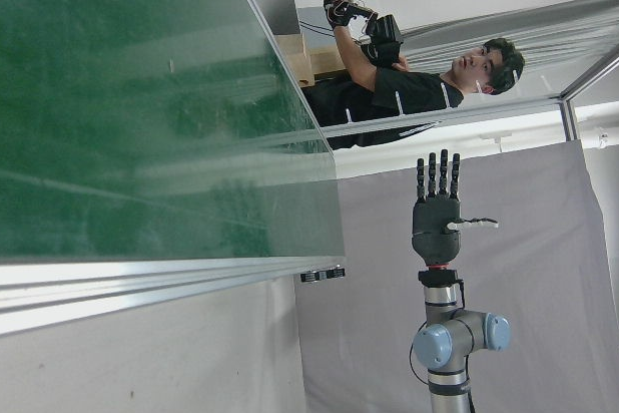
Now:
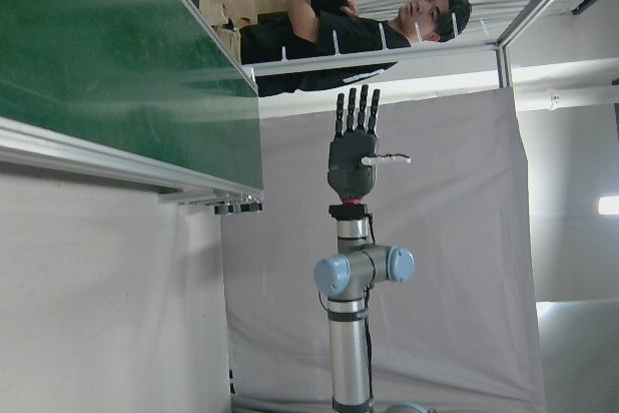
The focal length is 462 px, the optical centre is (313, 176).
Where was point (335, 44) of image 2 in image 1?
[398, 104]
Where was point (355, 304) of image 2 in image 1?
[457, 376]
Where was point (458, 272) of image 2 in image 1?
[540, 330]
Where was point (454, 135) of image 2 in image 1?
[524, 191]
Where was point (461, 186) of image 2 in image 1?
[536, 242]
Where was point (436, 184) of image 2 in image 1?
[510, 241]
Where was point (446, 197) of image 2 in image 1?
[521, 254]
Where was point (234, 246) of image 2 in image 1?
[310, 308]
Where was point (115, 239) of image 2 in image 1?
[227, 318]
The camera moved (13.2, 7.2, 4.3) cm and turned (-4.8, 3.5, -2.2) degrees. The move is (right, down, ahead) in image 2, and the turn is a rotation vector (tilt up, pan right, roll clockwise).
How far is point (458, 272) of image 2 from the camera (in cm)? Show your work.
Same point in image 1: (540, 330)
Lens distortion: small
With the camera's turn undone = (540, 330) rotated by (4.8, -3.5, 2.2) degrees = (496, 292)
Disparity in x = 496 - 458 = 38 px
Pixels from centre = 496 - 313 = 183 px
Depth = (focal length * move right - pixels from centre * move ahead) / disparity = (462 * 13.2 - 183 * 4.3) / 38 = (6098.4 - 786.9) / 38 = 5311.5 / 38 = 139.8 cm
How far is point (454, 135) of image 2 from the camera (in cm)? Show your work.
Same point in image 1: (524, 191)
Lens distortion: small
With the camera's turn undone = (524, 191) rotated by (4.8, -3.5, 2.2) degrees = (491, 160)
Disparity in x = 491 - 454 = 37 px
Pixels from centre = 491 - 313 = 178 px
Depth = (focal length * move right - pixels from centre * move ahead) / disparity = (462 * 13.2 - 178 * 4.3) / 37 = (6098.4 - 765.4) / 37 = 5333 / 37 = 144.1 cm
